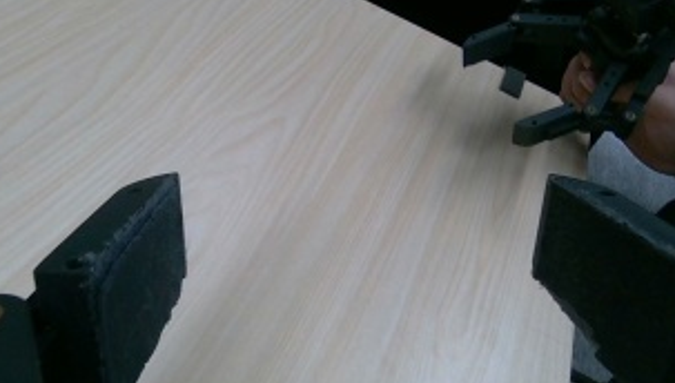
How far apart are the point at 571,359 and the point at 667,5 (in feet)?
0.741

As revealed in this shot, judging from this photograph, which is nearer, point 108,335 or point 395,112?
point 108,335

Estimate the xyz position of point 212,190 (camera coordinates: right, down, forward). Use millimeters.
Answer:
(-79, -1, 302)

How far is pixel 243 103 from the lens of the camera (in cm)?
35.8

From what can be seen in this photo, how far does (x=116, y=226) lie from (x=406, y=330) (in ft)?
0.759

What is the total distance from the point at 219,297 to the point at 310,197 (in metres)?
0.093

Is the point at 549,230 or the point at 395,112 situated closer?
the point at 549,230

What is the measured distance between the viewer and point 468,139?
406 mm

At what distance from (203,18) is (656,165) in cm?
39.7

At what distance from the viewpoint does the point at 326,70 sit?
0.412 metres

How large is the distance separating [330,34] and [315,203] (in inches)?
7.96

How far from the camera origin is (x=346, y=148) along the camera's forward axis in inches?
14.14

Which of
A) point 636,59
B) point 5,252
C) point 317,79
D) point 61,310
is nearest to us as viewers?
point 61,310

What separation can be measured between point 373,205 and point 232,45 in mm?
185

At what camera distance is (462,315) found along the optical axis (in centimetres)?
29.8

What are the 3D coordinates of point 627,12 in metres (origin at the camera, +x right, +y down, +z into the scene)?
(0.190, -0.118, 0.318)

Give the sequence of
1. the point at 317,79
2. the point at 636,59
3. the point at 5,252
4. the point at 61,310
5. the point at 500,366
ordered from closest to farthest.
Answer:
1. the point at 61,310
2. the point at 5,252
3. the point at 500,366
4. the point at 636,59
5. the point at 317,79

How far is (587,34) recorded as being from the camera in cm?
34.9

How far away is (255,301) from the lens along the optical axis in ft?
0.868

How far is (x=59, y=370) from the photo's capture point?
0.066 m

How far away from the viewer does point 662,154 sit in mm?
389

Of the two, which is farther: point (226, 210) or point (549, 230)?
point (226, 210)

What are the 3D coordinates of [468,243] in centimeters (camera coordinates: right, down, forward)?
(8.9, 3.5, 33.4)
